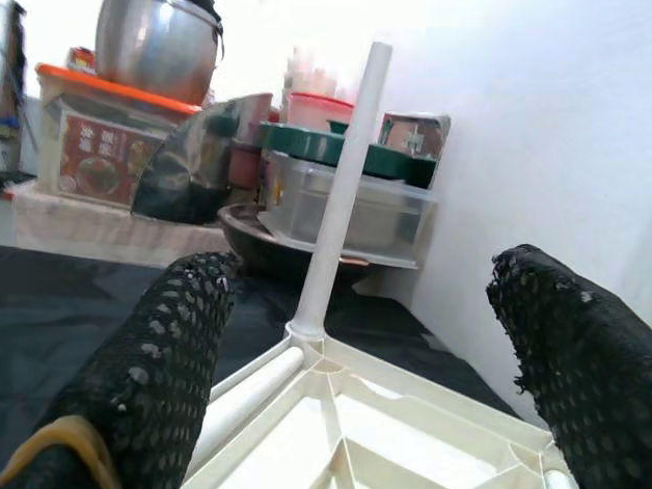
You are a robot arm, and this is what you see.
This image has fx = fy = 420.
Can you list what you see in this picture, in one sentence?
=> I see a cream plastic frame with white tubes, two black textured gripper fingers, stacked plastic containers, a shiny metal pot, a dark pan and a white wall.
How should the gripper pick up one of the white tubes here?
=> Grip it gently around the middle and lift it slowly so it doesn't slip or knock the frame.
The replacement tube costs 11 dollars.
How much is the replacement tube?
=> 11 dollars
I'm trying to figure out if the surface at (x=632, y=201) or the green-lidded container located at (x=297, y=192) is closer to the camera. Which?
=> the surface at (x=632, y=201)
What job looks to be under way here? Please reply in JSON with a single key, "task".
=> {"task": "putting together or taking apart a plastic frame with white tubes"}
